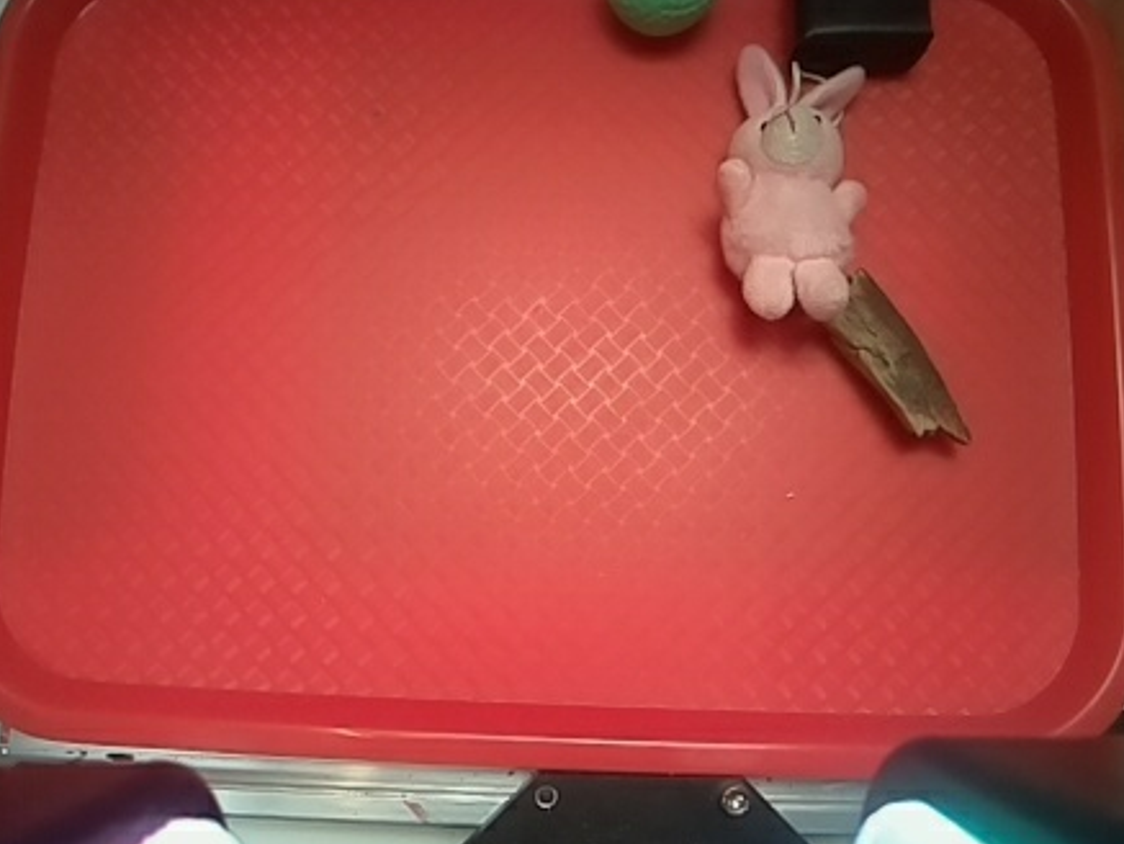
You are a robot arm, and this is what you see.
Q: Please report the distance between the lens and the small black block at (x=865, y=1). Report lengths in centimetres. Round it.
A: 28 centimetres
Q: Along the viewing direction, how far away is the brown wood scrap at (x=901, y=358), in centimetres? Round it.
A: 27 centimetres
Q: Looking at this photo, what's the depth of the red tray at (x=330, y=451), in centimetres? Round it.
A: 29 centimetres
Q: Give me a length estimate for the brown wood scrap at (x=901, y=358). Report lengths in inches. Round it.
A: 2 inches
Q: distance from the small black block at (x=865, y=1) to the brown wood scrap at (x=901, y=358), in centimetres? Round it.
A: 13 centimetres
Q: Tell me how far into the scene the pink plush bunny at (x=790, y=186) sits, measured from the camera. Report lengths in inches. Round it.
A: 10 inches
